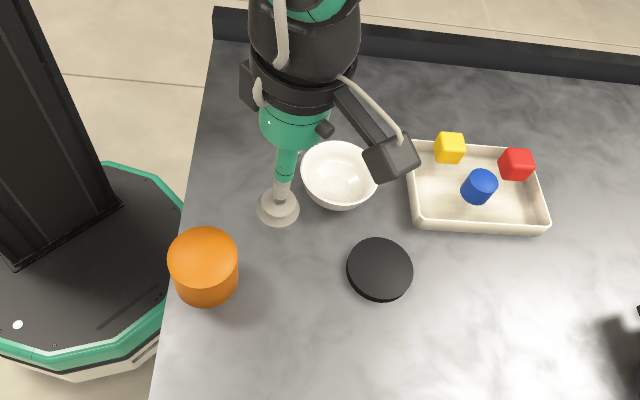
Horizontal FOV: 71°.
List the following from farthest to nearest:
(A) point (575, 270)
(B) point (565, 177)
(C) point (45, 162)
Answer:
(C) point (45, 162)
(B) point (565, 177)
(A) point (575, 270)

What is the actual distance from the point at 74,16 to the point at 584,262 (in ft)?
6.965

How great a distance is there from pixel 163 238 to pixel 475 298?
868 mm

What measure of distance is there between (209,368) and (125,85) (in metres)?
1.584

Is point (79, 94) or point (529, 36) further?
point (529, 36)

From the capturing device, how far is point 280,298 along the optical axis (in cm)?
50.8

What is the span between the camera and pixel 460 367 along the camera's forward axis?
49.5 cm

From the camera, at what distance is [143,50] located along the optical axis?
1879mm

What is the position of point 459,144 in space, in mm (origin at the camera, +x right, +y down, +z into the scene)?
(183, -73, 589)

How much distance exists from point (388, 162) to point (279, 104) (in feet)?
0.266

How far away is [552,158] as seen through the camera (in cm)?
68.6

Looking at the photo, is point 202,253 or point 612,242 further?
point 612,242

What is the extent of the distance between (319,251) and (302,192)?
8.7cm

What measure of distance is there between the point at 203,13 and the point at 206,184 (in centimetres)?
174.6

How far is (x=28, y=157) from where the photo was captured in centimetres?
89.2

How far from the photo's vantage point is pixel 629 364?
0.525 metres

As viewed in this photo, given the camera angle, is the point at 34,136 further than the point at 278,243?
Yes

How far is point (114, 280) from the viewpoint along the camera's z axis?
1.097 m

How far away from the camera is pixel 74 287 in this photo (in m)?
1.075

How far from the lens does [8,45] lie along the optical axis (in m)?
0.720

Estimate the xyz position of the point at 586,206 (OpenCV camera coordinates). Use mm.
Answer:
(382, 9, 645)

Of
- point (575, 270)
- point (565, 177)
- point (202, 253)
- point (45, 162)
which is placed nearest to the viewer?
point (202, 253)

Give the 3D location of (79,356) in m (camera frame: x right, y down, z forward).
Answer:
(-0.537, 0.350, 1.006)
